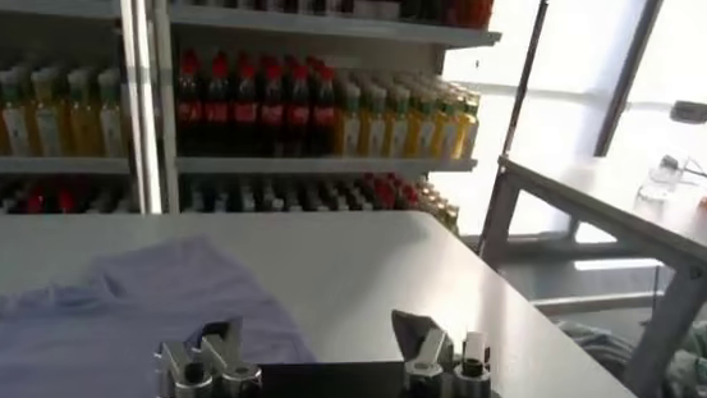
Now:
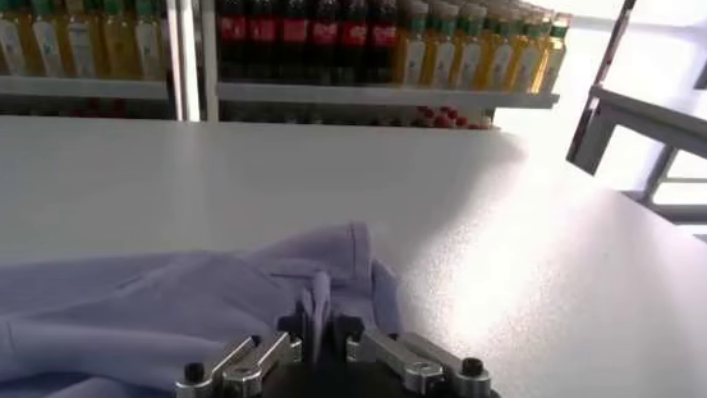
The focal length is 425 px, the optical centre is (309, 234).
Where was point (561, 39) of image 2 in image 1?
[474, 114]
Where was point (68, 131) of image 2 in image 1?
[48, 229]
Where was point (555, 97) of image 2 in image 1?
[474, 162]
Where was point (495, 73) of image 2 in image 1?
[421, 144]
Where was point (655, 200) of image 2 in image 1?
[577, 238]
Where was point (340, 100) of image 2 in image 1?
[288, 170]
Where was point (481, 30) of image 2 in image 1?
[407, 108]
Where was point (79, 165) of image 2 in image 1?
[62, 265]
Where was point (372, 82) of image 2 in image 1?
[316, 154]
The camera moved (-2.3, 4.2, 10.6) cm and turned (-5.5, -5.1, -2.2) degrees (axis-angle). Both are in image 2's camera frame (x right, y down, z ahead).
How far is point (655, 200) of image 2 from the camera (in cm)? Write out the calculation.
Match in image 1: (577, 238)
Lens distortion: small
Without the rotation = (577, 238) rotated by (5.5, 5.1, 2.2) degrees = (634, 208)
Disparity in x = 634 − 655 = -21 px
Pixels from centre = 634 − 309 = 325 px
Depth = (focal length × move right − pixels from centre × move ahead) ÷ disparity = (425 × (-2.3) − 325 × 10.6) ÷ (-21) = (-977.5 − 3445) ÷ (-21) = -4422.5 ÷ (-21) = 210.6 cm
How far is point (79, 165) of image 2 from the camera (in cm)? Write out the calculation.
Match in image 1: (62, 265)
Lens distortion: small
Without the rotation = (62, 265) rotated by (5.5, 5.1, 2.2) degrees = (110, 215)
Disparity in y = 215 − 165 = 50 px
Pixels from centre = 215 − 234 = -19 px
Depth = (focal length × move down − pixels from centre × move ahead) ÷ disparity = (425 × 4.2 − (-19) × 10.6) ÷ 50 = (1785 − (-201.4)) ÷ 50 = 1986.4 ÷ 50 = 39.7 cm
